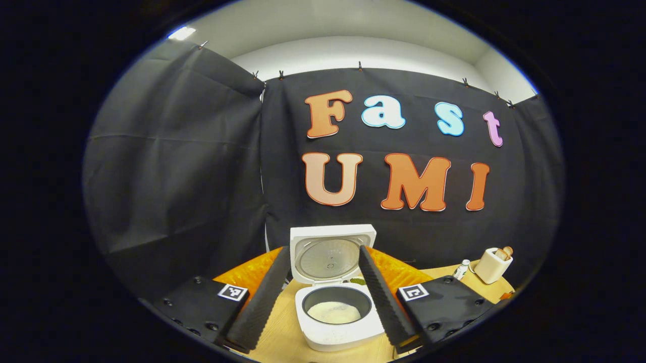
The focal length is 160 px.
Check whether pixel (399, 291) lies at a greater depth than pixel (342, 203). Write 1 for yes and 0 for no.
0

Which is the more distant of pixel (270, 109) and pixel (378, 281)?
That's pixel (270, 109).

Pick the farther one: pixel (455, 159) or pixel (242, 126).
That's pixel (242, 126).

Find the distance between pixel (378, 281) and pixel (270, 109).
The distance is about 111.3 centimeters.

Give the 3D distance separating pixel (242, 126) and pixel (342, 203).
My estimate is 74.9 centimeters.

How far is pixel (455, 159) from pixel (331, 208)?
roughly 75.8 centimeters

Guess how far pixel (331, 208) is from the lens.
Around 87.6 centimeters.

